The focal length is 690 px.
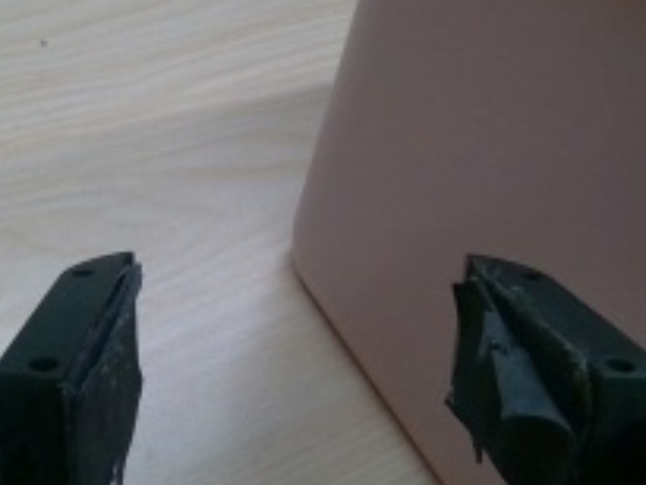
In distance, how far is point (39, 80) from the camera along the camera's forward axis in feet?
0.780

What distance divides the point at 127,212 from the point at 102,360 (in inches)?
5.38

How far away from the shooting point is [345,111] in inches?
6.81

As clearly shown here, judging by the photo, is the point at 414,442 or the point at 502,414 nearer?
the point at 502,414

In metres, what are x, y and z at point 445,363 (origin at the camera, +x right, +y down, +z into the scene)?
(0.029, 0.029, 0.167)

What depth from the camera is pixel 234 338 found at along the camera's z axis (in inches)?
7.46

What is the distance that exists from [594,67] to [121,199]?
14.0 centimetres

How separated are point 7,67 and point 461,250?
0.180m

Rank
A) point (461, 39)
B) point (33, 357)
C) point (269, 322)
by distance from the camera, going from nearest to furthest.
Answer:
point (33, 357)
point (461, 39)
point (269, 322)

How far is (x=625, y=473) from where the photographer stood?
0.077 metres

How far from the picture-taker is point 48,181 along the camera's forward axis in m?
0.209

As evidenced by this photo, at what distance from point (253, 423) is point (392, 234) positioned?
6.0 cm

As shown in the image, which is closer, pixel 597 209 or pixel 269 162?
pixel 597 209

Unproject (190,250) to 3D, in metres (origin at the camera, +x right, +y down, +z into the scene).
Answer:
(-0.041, 0.002, 0.205)

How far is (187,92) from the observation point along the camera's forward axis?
0.252 m

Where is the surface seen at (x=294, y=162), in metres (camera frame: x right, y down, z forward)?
(-0.011, -0.028, 0.241)

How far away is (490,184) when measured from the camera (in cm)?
13.4

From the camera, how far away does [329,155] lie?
0.181 m

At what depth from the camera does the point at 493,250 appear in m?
0.140

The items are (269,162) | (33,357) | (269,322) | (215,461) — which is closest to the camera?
(33,357)

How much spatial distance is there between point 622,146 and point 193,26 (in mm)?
199

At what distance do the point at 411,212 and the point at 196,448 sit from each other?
78mm

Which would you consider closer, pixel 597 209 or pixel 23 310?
pixel 597 209
